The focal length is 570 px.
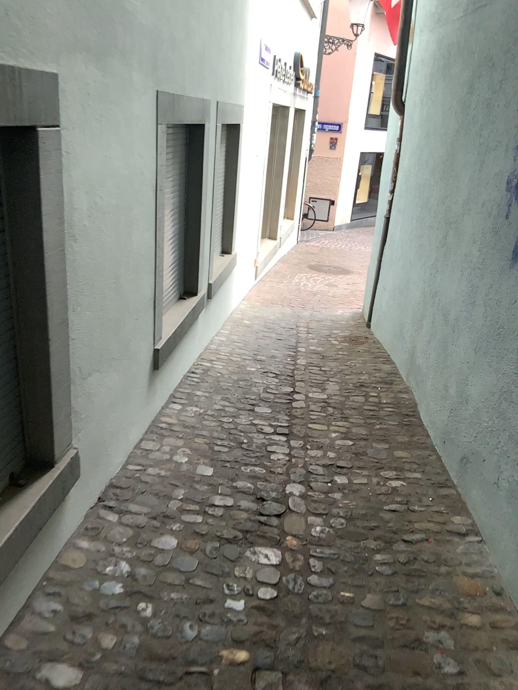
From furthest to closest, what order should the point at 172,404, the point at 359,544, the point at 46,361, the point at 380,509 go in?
the point at 172,404 > the point at 380,509 > the point at 359,544 > the point at 46,361

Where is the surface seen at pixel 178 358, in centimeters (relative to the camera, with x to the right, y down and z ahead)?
(-54, 14, 389)

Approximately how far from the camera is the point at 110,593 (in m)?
2.06

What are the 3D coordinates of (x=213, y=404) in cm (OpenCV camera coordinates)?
(-29, 43, 368)

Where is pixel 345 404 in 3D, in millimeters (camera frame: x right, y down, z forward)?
(591, 453, 3887)

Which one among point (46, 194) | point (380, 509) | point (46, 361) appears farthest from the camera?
point (380, 509)

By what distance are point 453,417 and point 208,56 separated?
269cm

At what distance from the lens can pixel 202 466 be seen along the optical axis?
295 cm

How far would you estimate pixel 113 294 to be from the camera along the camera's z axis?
8.20 feet

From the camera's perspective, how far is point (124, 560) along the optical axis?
222cm

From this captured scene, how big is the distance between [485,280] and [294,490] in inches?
55.1

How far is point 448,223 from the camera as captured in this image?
3.65m

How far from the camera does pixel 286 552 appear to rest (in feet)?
7.84

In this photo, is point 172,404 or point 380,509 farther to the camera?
point 172,404

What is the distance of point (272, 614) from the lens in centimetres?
207

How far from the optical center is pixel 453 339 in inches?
127

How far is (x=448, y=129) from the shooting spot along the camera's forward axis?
3.77 m

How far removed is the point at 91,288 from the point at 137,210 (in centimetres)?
61

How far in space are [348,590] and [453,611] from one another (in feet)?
1.28

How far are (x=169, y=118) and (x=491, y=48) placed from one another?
1774mm

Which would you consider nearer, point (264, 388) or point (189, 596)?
point (189, 596)

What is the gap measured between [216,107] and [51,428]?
9.73ft

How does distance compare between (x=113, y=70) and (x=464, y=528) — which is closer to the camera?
(x=113, y=70)
